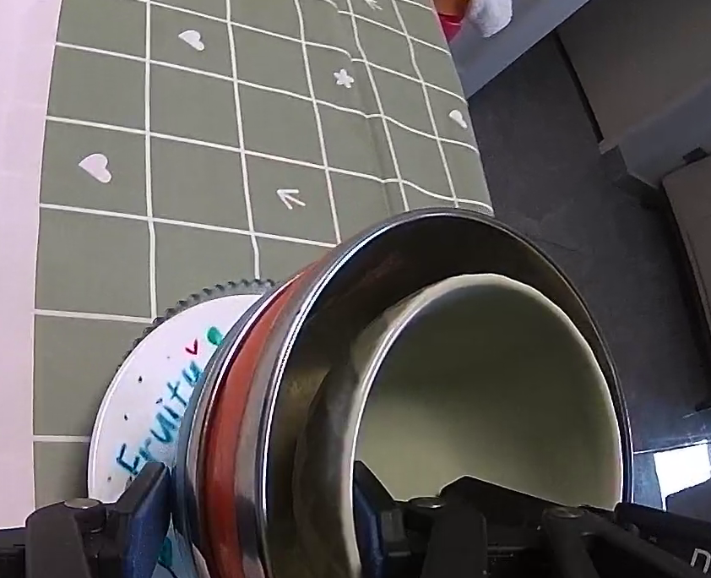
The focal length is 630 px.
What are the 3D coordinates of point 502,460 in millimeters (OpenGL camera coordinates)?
(45, -50, -182)

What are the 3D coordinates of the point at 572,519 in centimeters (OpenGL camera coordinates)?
(3.7, -3.7, -9.5)

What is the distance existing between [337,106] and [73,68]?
15.6 centimetres

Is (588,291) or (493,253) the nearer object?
(493,253)

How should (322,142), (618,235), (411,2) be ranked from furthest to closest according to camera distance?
(618,235), (411,2), (322,142)

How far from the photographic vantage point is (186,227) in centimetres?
27.1

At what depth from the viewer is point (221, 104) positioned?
0.31m

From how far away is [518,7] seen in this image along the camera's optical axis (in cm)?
143.8

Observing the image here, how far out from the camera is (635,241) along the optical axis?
7.555ft

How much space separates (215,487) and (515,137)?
2.06m

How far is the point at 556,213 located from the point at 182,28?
6.047 feet

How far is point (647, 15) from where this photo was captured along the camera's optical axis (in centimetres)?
230.4

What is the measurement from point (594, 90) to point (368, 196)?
254.5 centimetres

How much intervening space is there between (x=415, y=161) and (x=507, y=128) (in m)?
1.75

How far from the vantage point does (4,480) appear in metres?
0.18

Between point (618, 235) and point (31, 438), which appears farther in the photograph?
point (618, 235)

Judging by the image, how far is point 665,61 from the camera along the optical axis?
87.42 inches

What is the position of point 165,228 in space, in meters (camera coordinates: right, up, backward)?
(-0.082, 0.027, -0.264)

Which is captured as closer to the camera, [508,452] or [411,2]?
[508,452]

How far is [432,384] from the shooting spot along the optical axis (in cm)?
18.3

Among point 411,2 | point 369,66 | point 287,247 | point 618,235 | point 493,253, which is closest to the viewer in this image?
point 493,253

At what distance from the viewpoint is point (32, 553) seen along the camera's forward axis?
0.08m

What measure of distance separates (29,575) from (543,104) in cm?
246.0
